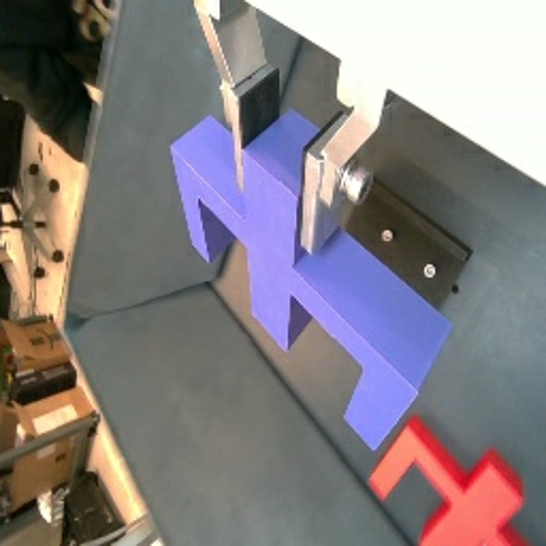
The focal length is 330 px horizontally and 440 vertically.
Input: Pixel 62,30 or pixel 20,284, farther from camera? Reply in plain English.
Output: Pixel 20,284, I'd say.
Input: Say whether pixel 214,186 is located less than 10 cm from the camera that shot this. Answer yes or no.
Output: No.
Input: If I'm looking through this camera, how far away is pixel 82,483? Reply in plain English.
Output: Roughly 233.5 cm from the viewpoint.
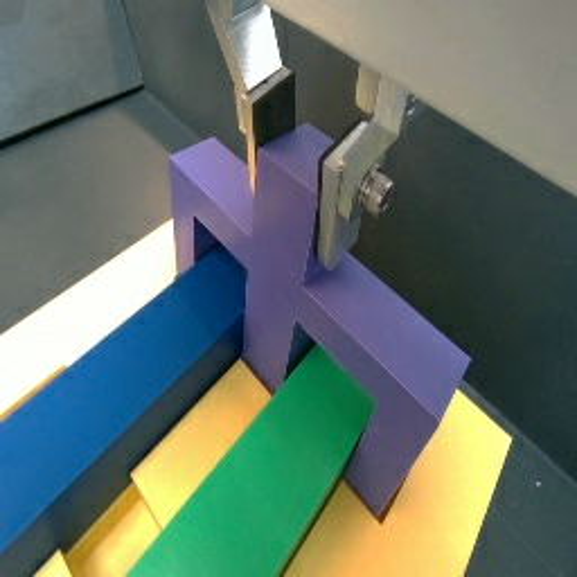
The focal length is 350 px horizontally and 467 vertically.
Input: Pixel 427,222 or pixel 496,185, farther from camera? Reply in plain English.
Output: Pixel 427,222, I'd say.
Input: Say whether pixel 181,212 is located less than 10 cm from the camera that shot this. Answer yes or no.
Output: No.
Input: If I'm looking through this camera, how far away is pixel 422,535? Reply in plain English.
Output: Roughly 16.2 cm from the viewpoint.
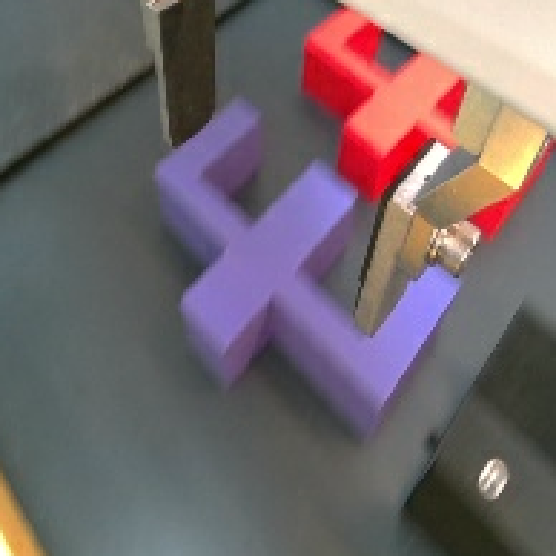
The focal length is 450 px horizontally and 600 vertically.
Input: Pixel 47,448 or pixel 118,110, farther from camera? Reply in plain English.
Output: Pixel 118,110, I'd say.
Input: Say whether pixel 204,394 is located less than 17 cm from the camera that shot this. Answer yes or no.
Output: No.
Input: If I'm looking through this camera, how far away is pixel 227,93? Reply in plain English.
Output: Roughly 33.3 cm from the viewpoint.
